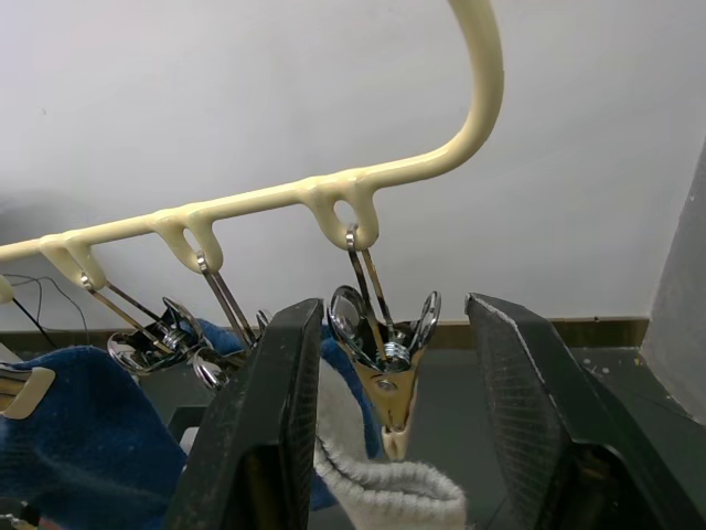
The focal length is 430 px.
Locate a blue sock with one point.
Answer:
[77,443]

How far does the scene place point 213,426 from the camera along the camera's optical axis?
6.4cm

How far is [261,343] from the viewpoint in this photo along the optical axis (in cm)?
8.0

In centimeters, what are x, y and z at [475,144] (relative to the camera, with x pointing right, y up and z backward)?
(3.6, 3.5, -12.6)

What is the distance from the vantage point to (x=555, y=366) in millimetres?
69

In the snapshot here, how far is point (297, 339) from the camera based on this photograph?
0.255ft

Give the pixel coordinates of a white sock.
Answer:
[385,486]

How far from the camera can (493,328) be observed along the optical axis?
88 millimetres

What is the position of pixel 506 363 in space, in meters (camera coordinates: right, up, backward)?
(0.029, -0.019, -0.080)

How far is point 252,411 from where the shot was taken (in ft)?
0.210

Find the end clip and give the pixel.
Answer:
[385,366]

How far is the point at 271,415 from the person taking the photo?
6.3cm

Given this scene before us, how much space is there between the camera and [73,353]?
0.736 ft
